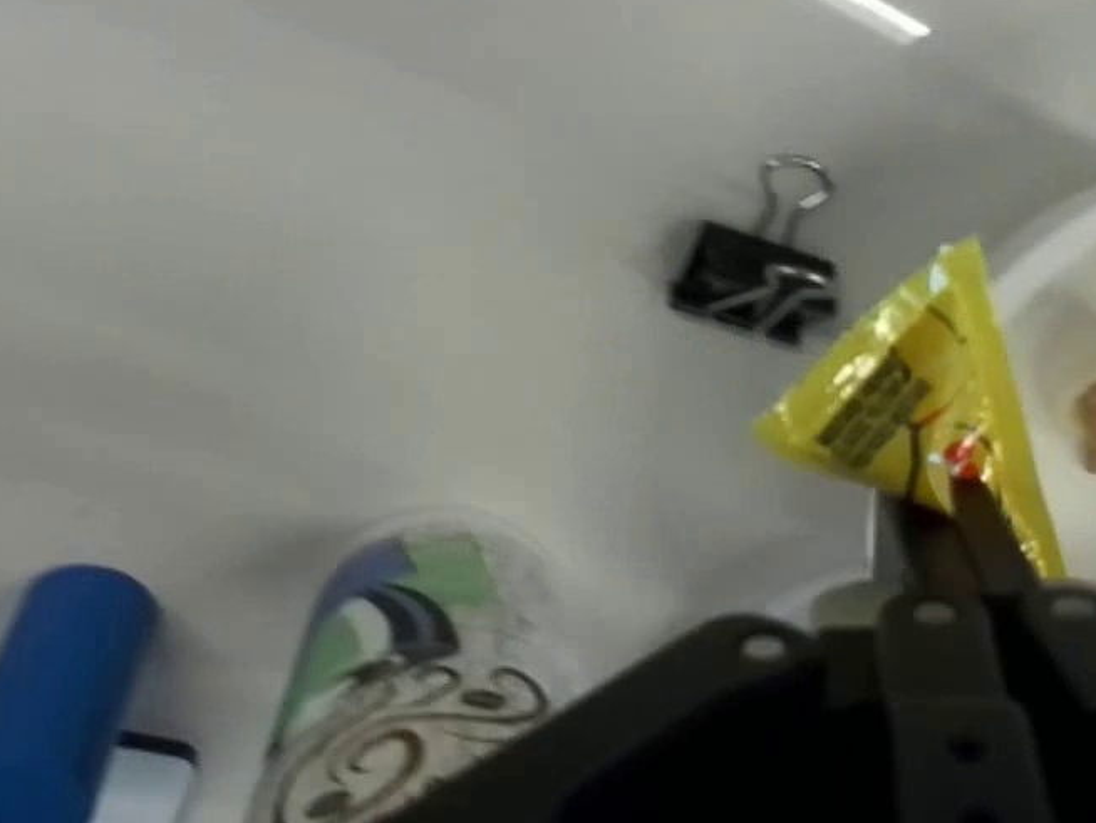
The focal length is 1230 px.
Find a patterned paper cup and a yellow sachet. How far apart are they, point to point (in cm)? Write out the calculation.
Patterned paper cup: at (392, 694), depth ~ 23.7 cm
Yellow sachet: at (924, 377), depth ~ 15.6 cm
Difference in the image plane ~ 10.7 cm
Depth difference = 23.7 - 15.6 = 8.1 cm
Total distance = sqrt(difference in the image plane**2 + depth difference**2) = sqrt(10.7**2 + 8.1**2) = 13.4 cm
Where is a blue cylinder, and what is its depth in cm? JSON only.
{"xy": [46, 709], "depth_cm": 25.5}
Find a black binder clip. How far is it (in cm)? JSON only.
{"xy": [753, 279], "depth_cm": 27.0}
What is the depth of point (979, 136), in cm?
27.1
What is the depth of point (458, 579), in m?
0.27
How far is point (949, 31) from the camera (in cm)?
25.7
